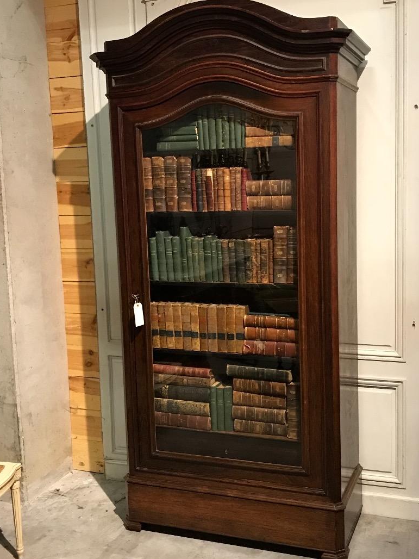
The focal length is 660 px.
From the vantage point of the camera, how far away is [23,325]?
10.2ft

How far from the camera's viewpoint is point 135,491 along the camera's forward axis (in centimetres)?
281

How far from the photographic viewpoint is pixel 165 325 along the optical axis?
2711 millimetres

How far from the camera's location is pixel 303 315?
2.46 m

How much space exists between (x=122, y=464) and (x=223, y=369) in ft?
3.19

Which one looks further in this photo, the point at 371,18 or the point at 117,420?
the point at 117,420

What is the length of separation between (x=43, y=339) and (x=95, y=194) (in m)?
0.75

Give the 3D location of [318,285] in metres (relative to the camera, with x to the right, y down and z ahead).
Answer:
(0.40, 0.02, 2.42)

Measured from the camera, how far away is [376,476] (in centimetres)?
288

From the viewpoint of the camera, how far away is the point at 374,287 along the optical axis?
109 inches

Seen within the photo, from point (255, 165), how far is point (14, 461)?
1789mm

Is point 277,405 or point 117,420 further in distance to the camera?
point 117,420

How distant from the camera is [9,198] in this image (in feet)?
9.84

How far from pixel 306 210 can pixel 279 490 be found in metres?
1.09

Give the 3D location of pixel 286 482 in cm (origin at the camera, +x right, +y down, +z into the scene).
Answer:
(30, 79, 256)

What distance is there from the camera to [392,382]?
9.16 ft

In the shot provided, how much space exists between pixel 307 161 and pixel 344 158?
0.72 ft

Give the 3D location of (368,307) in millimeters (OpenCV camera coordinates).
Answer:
(678, 119, 2799)

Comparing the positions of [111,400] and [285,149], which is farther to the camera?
[111,400]

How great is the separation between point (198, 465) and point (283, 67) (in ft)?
5.21

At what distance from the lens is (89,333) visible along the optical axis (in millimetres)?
3356
